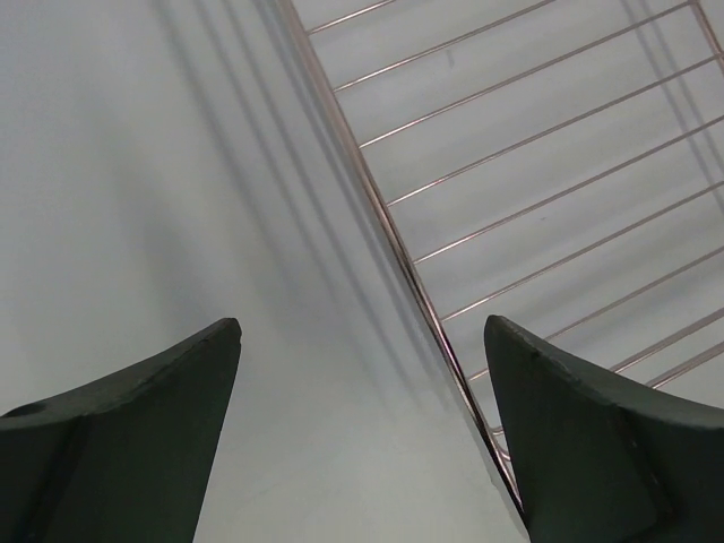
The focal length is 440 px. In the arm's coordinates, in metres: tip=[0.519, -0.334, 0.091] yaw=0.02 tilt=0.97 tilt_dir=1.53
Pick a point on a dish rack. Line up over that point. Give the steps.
Dish rack: pixel (528, 141)
Spot straight below the gripper: (349, 322)
Gap right in the image: about 0.096 m
Gap up in the image: about 0.096 m
Image right, in the arm's axes = (cos(yaw), sin(yaw)) = (cos(0.02), sin(0.02)) = (1.000, 0.020)
Image up, in the arm's axes = (-sin(yaw), cos(yaw)) = (-0.020, 1.000)
Move = gap right * image right + gap up * image up = 0.096 * (1.000, 0.020) + 0.096 * (-0.020, 1.000) = (0.094, 0.098) m
Target = tip + move = (0.519, -0.334) + (0.094, 0.098) = (0.613, -0.236) m
Length of the move = sqrt(0.094^2 + 0.098^2) = 0.136 m
Already lined up (within 0.02 m)? 0.136 >= 0.02, so no
